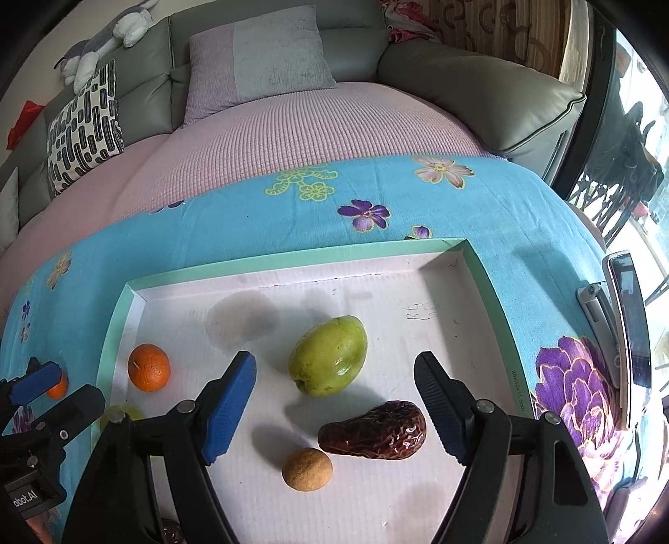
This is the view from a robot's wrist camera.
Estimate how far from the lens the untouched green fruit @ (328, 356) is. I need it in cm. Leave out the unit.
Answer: 12.5
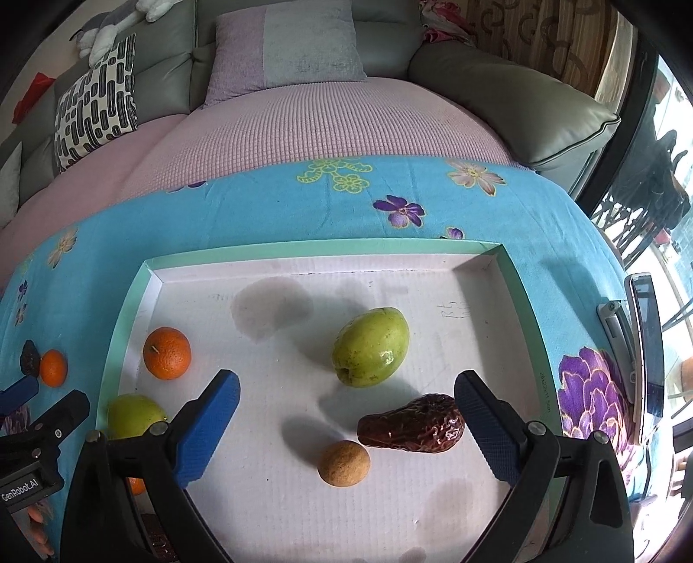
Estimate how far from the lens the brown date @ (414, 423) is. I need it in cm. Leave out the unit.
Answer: 11.6
